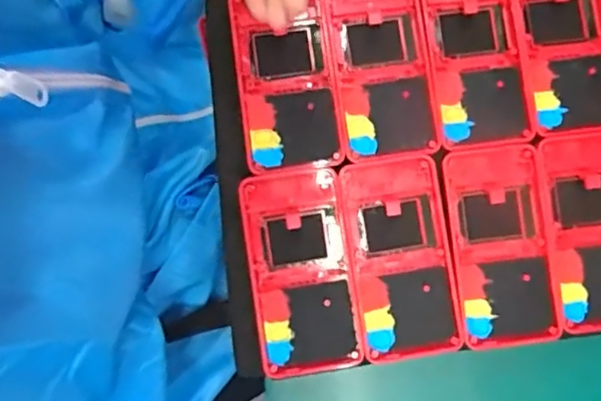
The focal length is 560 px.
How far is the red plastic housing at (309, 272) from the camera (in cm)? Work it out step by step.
Edges: (283, 171), (314, 374)
True span ≈ 12.6 cm
Apparent span = √((314 − 283)² + (374 − 171)²) = 205 px
Depth = focal length × true span / apparent span = 560 × 12.6 / 205 = 34.4 cm
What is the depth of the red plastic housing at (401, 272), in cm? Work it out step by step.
Edges: (383, 159), (415, 356)
True span ≈ 12.4 cm
Apparent span = √((415 − 383)² + (356 − 159)²) = 200 px
Depth = focal length × true span / apparent span = 560 × 12.4 / 200 = 34.7 cm
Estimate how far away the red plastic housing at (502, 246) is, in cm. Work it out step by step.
Edges: (486, 148), (515, 345)
True span ≈ 12.6 cm
Apparent span = √((515 − 486)² + (345 − 148)²) = 199 px
Depth = focal length × true span / apparent span = 560 × 12.6 / 199 = 35.5 cm
